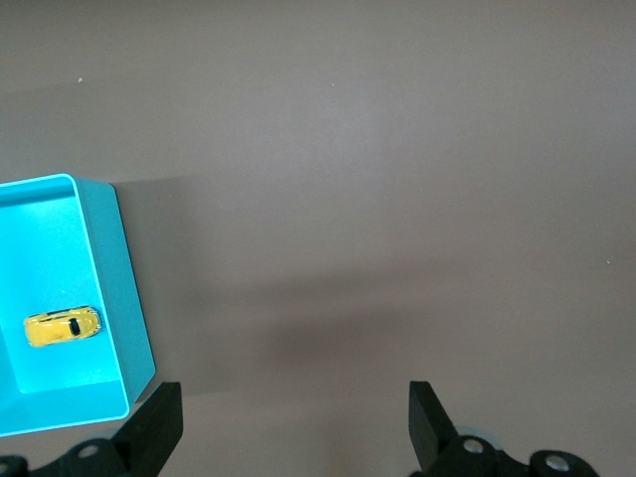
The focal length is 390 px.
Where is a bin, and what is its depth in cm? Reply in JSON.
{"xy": [124, 298], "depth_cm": 53.5}
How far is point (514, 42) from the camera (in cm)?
52.4
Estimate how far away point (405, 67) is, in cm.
53.0
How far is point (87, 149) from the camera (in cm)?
55.1
